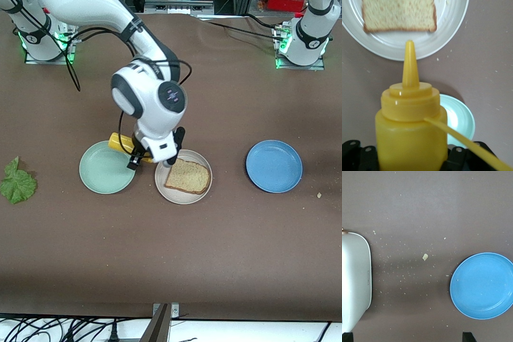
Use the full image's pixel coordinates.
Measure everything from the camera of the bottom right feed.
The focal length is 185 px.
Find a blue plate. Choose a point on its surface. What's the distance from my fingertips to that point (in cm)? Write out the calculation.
Where the fingertips would meet: at (408, 336), depth ~ 16.4 cm
Blue plate: at (486, 286), depth ~ 53.8 cm
Forward = object depth - fingertip depth = 53.8 - 16.4 = 37.4 cm
Right of the fingertips ~ 20.3 cm
Down from the fingertips ~ -0.5 cm
Straight-line distance = sqrt(forward**2 + right**2 + down**2) = sqrt(37.4**2 + 20.3**2 + (-0.5)**2) = 42.6 cm
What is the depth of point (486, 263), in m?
0.523
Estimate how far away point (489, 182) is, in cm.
48.3
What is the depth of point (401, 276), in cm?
53.5
